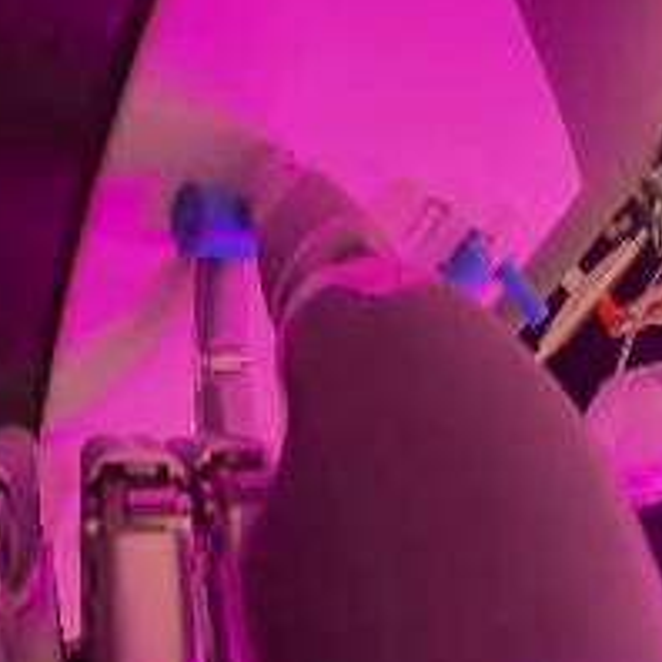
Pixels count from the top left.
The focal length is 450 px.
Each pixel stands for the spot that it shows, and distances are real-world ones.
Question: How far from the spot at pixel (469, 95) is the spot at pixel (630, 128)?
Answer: 12.4 in.

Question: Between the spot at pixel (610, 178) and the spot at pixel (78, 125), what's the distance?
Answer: 20.4 in.

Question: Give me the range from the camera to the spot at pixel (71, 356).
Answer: 4.6 in.

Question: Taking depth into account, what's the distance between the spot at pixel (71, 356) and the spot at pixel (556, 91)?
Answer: 9.5 in.

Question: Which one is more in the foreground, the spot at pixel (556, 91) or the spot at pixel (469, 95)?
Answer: The spot at pixel (469, 95).

